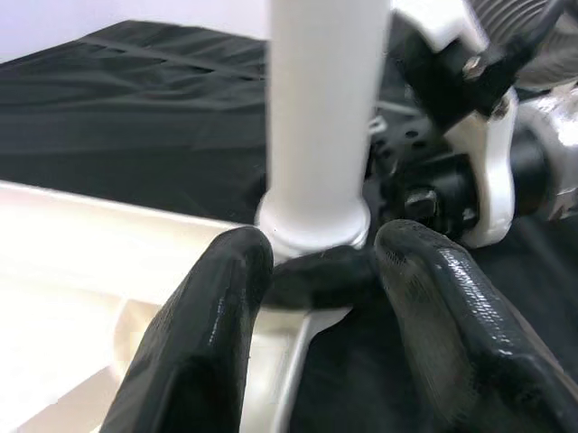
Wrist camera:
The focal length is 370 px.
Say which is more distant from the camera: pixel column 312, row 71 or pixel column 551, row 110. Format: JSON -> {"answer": "pixel column 551, row 110"}
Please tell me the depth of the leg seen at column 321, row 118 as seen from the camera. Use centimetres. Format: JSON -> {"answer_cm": 14.1}
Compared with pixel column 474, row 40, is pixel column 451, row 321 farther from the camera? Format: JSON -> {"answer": false}
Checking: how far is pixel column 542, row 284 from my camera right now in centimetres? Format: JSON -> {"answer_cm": 22.7}
